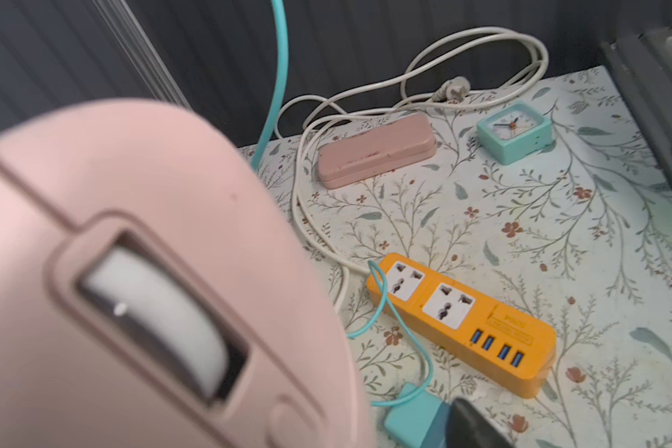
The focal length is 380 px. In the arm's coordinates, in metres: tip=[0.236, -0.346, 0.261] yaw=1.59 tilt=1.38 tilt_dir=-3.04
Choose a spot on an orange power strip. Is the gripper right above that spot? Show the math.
Orange power strip: at (495, 337)
Spot straight below the gripper: below the image
Gap right in the image ~ 0.079 m
Gap up in the image ~ 0.128 m
Image right, in the arm's axes = (cos(yaw), sin(yaw)) = (cos(1.59), sin(1.59)) = (-0.019, 1.000)
Image up, in the arm's axes = (-sin(yaw), cos(yaw)) = (-1.000, -0.019)
Move = gap right * image right + gap up * image up = 0.079 * (-0.019, 1.000) + 0.128 * (-1.000, -0.019) = (-0.130, 0.077) m
Target = tip + move = (0.236, -0.346) + (-0.130, 0.077) = (0.106, -0.269) m
Length of the move = sqrt((-0.130)**2 + 0.077**2) = 0.151 m
Lined up (within 0.02 m)? 0.151 >= 0.02, so no
